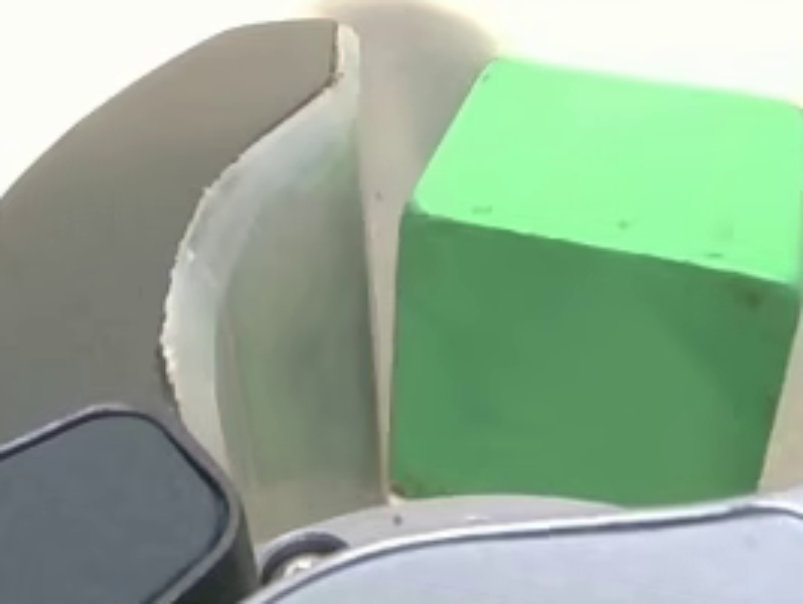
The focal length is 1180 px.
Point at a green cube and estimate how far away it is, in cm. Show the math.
Pixel: (602, 255)
Edges: (401, 274), (802, 295)
Size in the image = √((802 − 401)² + (295 − 274)²) = 402 px
Actual size ≈ 4.0 cm
Depth = focal length × actual size / size in the image = 1180 × 4.0 / 402 = 11.7 cm
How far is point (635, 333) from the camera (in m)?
0.121
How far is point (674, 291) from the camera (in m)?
0.117
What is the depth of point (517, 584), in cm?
5.8
